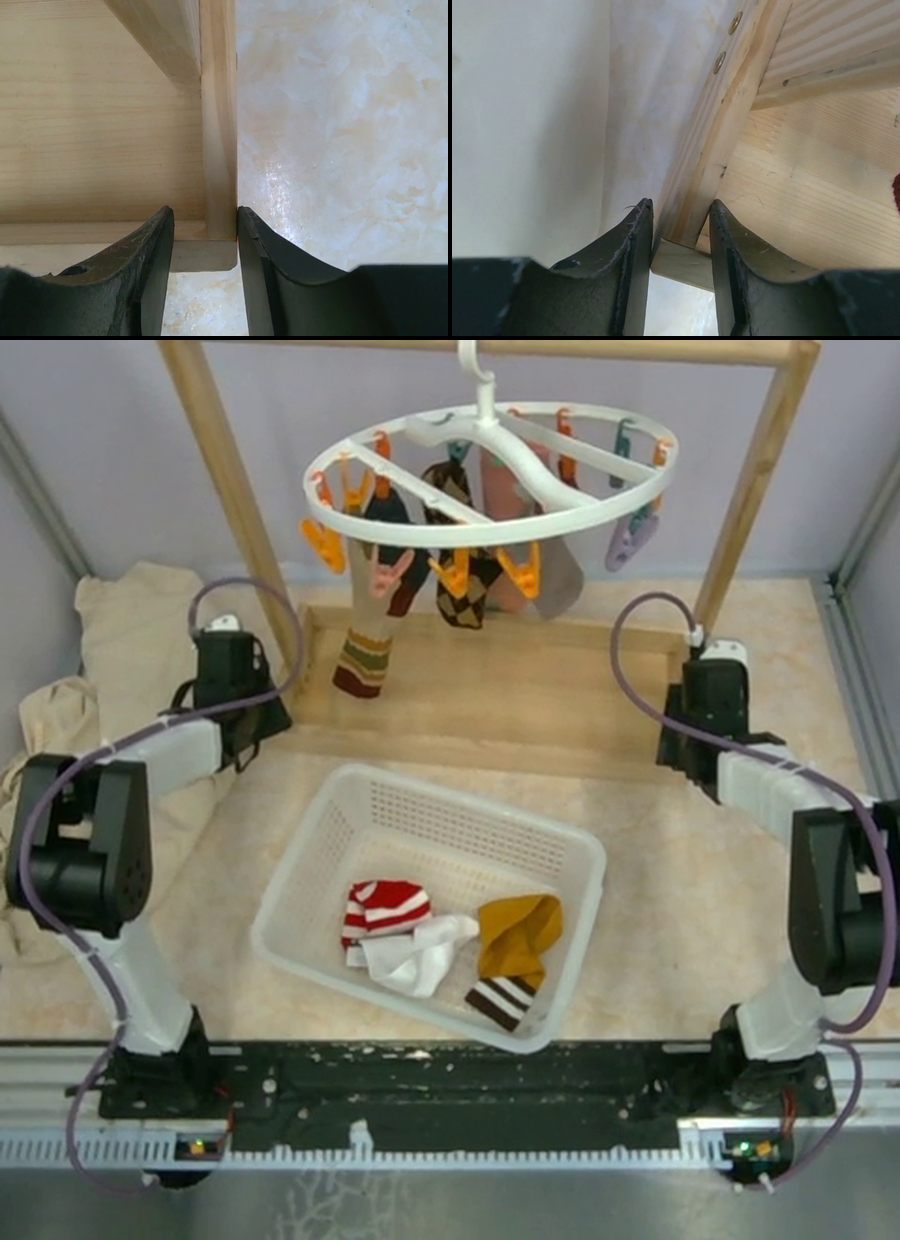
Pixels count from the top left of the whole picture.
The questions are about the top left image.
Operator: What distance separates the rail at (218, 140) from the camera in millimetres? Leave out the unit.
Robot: 144
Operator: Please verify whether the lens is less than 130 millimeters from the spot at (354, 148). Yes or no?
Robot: No
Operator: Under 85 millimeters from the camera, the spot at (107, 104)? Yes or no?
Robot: No
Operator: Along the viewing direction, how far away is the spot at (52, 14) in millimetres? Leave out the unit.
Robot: 184
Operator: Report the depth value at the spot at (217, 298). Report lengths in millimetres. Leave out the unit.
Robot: 200
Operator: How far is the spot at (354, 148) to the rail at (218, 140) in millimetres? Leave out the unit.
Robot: 102
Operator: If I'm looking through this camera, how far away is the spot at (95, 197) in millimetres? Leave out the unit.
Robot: 189
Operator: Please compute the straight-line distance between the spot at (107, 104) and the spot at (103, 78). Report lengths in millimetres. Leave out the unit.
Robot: 16
